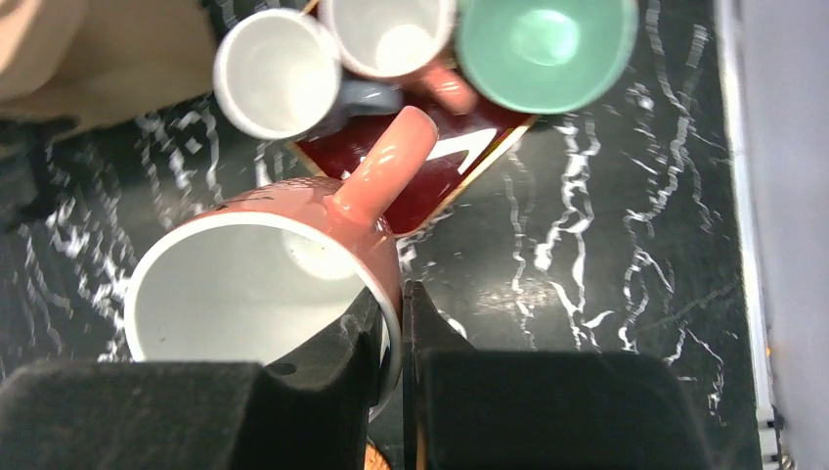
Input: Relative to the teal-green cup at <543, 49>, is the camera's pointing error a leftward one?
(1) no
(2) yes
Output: (2) yes
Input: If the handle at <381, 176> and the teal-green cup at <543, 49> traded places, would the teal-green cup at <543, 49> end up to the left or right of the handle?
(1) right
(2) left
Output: (2) left
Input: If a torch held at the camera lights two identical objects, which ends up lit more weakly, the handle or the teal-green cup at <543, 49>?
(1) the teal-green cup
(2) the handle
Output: (1) the teal-green cup
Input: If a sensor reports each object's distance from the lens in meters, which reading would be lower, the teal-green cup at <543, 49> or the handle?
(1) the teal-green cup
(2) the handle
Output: (2) the handle
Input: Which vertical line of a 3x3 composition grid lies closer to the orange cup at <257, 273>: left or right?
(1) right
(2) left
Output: (2) left
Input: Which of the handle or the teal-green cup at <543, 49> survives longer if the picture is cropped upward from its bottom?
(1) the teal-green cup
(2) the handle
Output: (1) the teal-green cup
